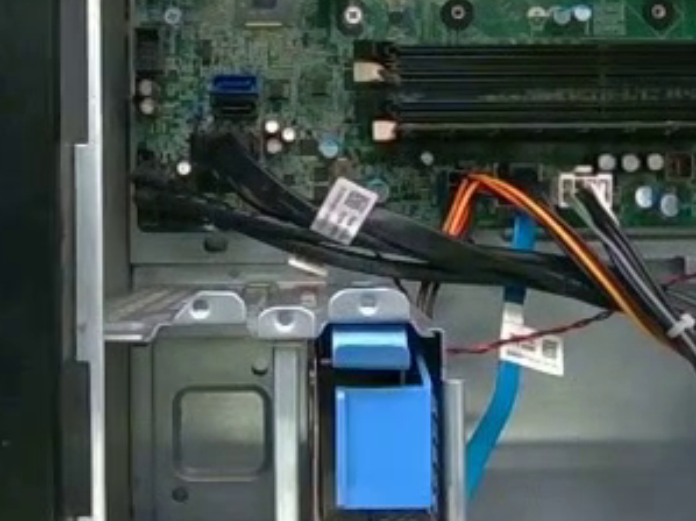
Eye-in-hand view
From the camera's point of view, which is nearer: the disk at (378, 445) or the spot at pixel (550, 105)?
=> disk at (378, 445)
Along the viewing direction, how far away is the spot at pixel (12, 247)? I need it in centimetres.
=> 18.2
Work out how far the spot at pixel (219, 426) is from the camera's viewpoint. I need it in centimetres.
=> 35.8
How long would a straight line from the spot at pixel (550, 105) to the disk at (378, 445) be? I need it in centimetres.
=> 17.3
